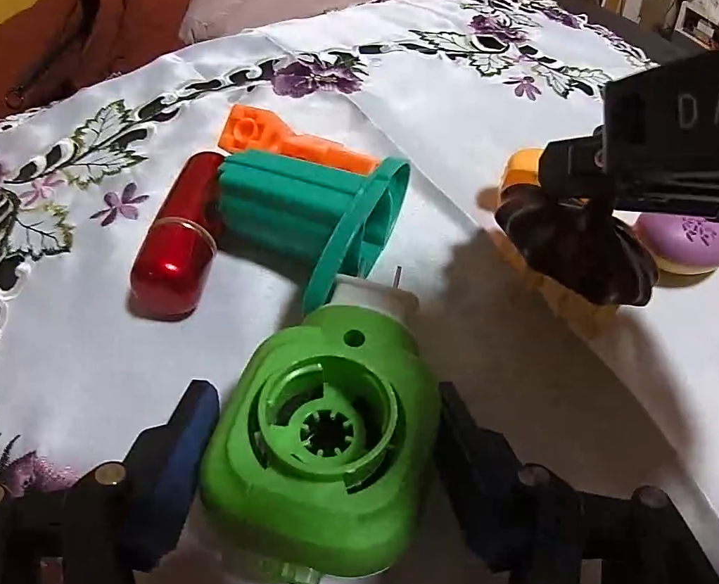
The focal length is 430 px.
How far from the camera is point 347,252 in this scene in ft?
0.44

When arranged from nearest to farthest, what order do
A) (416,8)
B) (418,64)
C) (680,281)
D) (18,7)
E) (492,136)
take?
(680,281) < (492,136) < (418,64) < (416,8) < (18,7)

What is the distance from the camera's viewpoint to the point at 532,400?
131 mm

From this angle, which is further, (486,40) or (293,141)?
(486,40)

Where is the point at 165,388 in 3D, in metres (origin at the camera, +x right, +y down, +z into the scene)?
(-0.061, 0.032, 0.126)

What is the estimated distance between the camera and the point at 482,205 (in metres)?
0.19

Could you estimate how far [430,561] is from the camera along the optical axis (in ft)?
0.33

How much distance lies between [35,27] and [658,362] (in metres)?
0.71

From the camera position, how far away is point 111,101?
239 mm

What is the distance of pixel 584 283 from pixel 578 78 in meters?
0.27

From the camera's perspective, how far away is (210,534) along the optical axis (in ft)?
0.33

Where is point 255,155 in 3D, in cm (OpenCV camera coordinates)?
(-3.7, -5.0, 14.9)

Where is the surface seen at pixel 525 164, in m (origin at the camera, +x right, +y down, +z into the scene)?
(0.073, -0.054, 0.173)

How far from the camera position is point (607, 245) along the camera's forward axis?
116mm

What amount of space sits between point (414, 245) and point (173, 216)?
92 millimetres

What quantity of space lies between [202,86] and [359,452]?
0.827 ft

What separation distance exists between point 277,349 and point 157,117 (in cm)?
19.7

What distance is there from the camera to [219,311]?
146mm

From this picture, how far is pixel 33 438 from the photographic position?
10.7cm

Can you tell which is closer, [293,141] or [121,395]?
[121,395]

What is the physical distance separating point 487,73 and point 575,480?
273mm

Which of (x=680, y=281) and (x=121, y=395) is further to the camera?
(x=680, y=281)

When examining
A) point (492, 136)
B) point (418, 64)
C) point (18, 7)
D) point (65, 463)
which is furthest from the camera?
point (18, 7)
